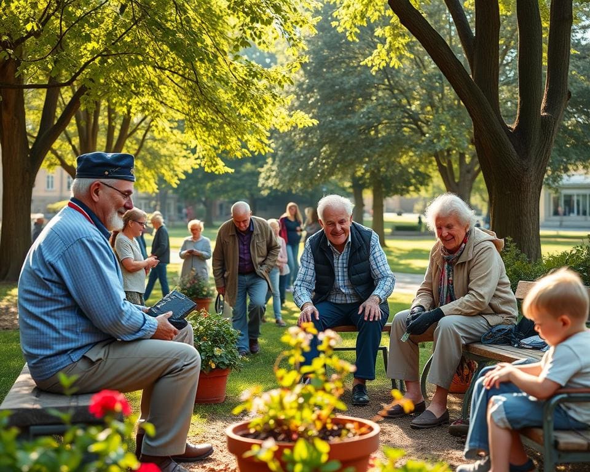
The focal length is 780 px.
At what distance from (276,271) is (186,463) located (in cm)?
910

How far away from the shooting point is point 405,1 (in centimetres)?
1044

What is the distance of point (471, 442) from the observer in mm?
4312

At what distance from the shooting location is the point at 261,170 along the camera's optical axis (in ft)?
135

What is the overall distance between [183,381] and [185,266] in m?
10.2

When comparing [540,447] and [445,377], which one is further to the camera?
[445,377]

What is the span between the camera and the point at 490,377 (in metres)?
4.28

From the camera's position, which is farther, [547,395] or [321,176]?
[321,176]

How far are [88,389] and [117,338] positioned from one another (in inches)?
12.9

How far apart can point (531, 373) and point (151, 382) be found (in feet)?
7.14

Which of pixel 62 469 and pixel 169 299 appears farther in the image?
pixel 169 299

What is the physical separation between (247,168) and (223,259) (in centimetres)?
5891

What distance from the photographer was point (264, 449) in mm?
2967

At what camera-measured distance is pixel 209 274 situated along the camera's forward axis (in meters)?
27.4

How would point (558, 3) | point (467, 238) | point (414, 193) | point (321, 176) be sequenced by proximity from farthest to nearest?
point (414, 193), point (321, 176), point (558, 3), point (467, 238)

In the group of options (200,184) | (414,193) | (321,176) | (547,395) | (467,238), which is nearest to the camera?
(547,395)

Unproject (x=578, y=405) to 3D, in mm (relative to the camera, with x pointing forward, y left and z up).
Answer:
(4133, -1503, -897)

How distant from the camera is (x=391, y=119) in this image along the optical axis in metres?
32.2

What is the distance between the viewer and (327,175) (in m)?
34.9

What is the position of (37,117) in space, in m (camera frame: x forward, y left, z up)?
(27.44, 9.05, 4.18)

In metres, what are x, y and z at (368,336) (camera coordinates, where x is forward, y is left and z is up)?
(7.09, -0.67, -0.91)

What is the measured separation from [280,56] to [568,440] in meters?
37.9

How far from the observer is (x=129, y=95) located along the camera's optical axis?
557 inches
